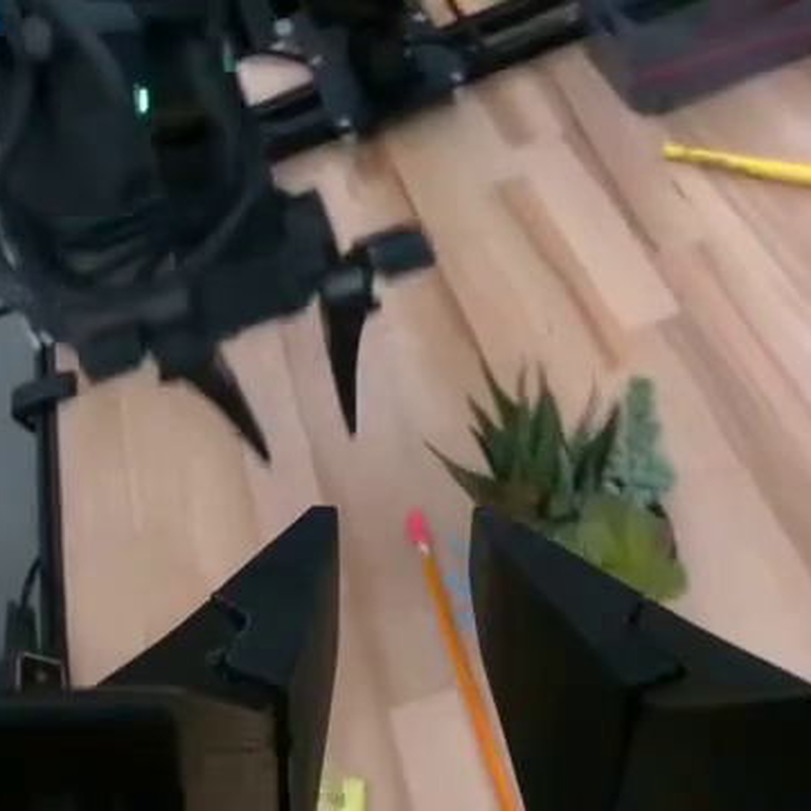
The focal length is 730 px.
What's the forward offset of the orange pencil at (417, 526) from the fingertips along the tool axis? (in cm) 31.8
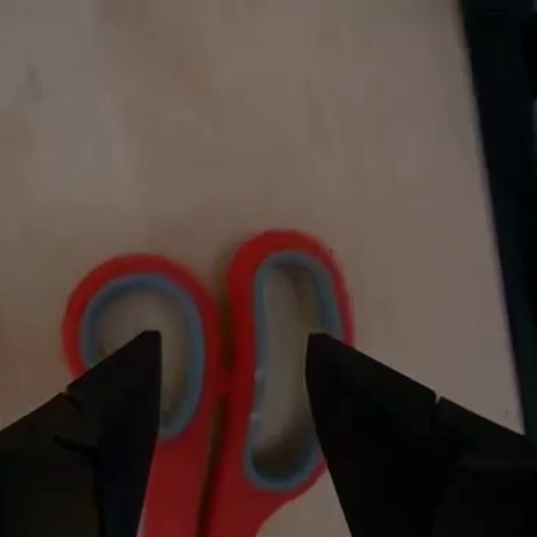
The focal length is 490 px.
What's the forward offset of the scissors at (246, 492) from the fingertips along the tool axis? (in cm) 0.9
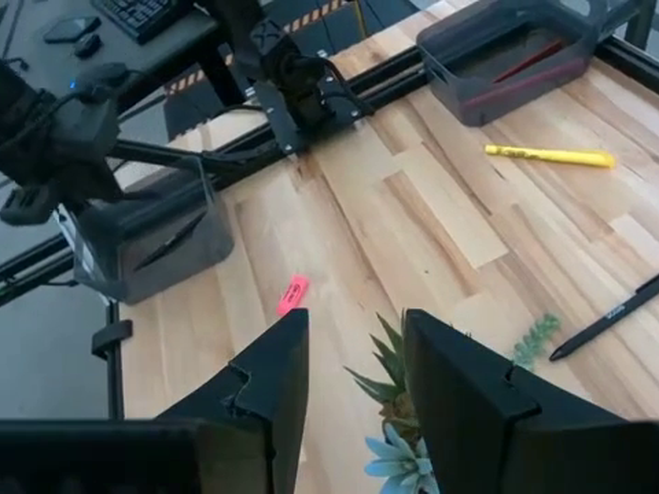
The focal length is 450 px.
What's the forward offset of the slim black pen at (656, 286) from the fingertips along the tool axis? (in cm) 26.7
